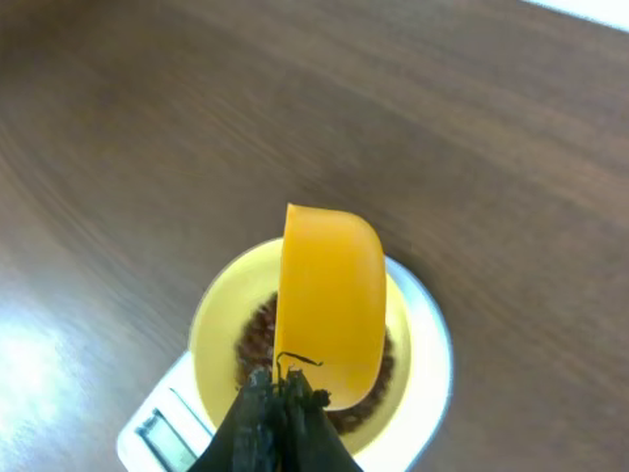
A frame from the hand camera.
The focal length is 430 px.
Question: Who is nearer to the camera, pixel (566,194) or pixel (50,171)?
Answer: pixel (566,194)

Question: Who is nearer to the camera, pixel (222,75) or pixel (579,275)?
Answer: pixel (579,275)

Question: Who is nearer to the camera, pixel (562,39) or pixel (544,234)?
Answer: pixel (544,234)

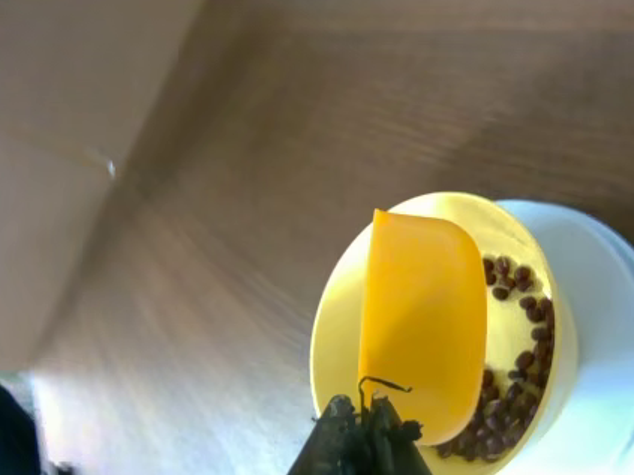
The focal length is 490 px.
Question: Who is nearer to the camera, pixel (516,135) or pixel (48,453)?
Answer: pixel (516,135)

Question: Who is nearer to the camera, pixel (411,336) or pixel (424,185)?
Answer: pixel (411,336)

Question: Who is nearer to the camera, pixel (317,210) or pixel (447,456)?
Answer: pixel (447,456)

